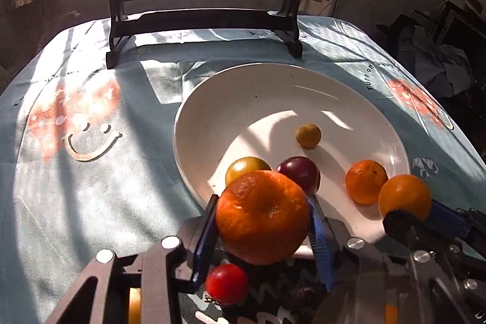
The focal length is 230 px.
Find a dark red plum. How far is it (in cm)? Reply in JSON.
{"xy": [299, 170], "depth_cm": 18.8}
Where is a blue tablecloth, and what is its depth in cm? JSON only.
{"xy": [76, 184], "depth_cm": 17.2}
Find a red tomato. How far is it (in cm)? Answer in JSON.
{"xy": [226, 283], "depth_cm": 13.3}
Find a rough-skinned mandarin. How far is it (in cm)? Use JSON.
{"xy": [262, 216], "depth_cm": 9.1}
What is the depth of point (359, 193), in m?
0.20
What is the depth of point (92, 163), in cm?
19.3
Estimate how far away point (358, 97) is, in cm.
30.0
